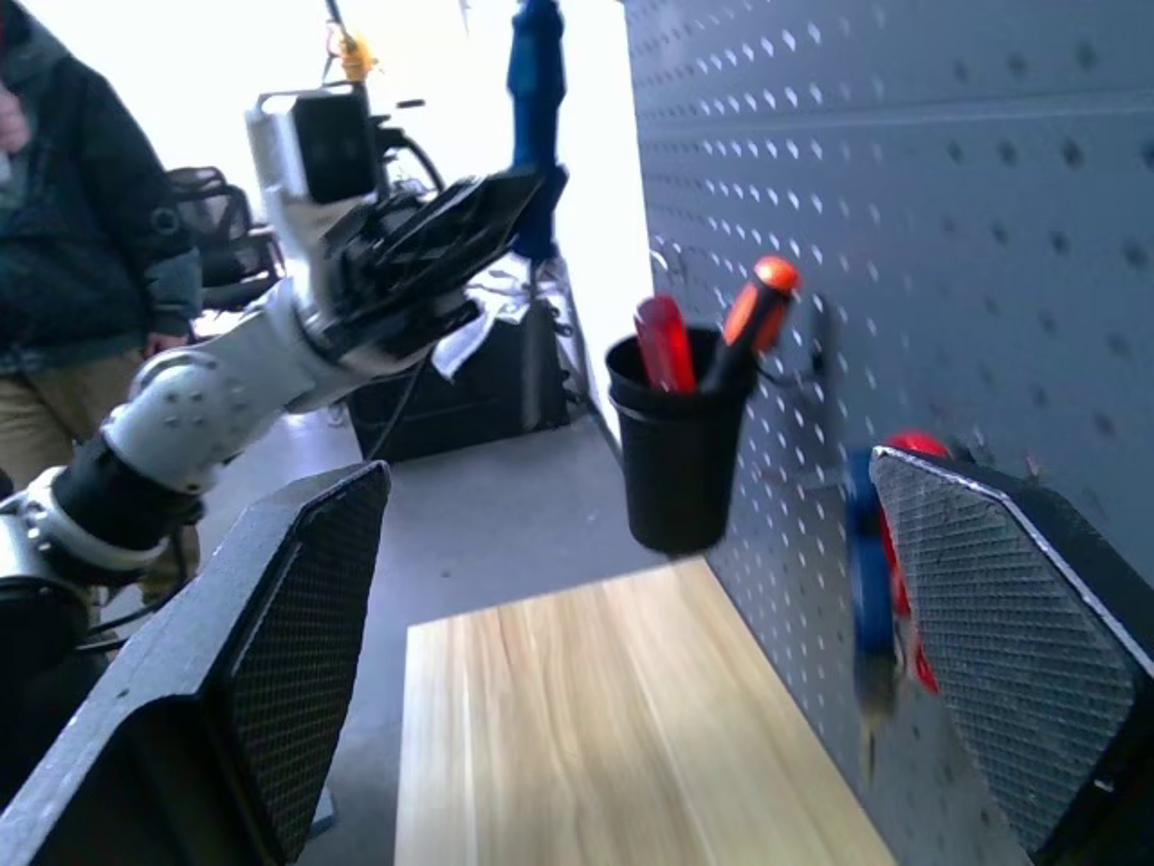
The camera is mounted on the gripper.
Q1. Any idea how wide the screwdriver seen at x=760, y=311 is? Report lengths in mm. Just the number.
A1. 26

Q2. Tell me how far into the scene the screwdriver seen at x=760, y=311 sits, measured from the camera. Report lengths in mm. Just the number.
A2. 352

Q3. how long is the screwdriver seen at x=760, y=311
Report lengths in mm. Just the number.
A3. 67

